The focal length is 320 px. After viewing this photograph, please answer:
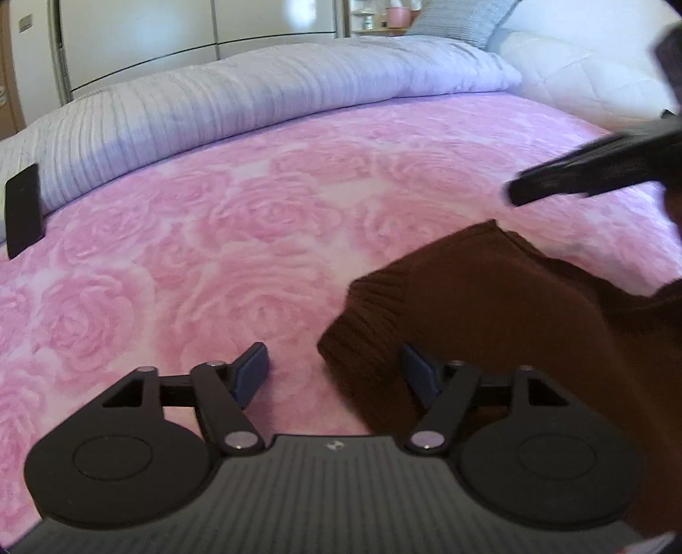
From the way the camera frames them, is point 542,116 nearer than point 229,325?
No

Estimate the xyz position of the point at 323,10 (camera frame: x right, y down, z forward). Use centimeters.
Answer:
(-7.5, -170.6, 151.9)

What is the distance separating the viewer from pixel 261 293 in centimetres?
17.8

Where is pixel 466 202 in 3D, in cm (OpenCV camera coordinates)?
(11.6, -6.2, 25.6)

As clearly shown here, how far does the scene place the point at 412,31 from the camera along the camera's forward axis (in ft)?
3.095

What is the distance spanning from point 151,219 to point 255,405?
0.708 ft

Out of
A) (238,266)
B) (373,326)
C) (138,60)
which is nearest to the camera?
(373,326)

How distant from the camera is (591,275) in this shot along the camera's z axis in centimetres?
16.0

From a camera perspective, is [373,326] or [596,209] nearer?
[373,326]

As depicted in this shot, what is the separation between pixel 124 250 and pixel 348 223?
0.611 ft

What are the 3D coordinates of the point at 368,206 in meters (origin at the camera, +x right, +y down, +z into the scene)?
(0.027, -0.053, 0.250)

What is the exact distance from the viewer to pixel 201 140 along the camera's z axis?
410 mm

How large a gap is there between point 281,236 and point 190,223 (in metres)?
0.086

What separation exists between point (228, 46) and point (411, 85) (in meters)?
1.394

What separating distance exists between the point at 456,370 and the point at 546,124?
742 millimetres

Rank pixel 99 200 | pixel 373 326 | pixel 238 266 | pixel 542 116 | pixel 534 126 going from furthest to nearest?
pixel 542 116
pixel 534 126
pixel 99 200
pixel 238 266
pixel 373 326

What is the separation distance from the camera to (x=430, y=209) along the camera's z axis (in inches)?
9.66

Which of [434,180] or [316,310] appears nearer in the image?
[316,310]

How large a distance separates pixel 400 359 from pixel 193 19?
1.917 m

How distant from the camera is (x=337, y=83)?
0.508m

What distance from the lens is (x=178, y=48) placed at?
48.13 inches

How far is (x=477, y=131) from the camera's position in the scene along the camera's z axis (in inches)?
17.34

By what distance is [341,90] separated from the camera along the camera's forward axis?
0.515m
